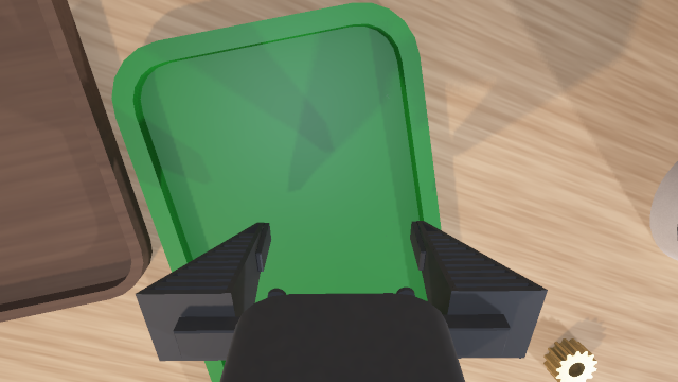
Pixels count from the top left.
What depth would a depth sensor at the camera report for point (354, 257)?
around 18.4 cm
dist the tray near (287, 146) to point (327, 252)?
around 5.3 cm
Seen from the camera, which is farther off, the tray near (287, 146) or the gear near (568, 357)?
the gear
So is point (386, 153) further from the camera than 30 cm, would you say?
no
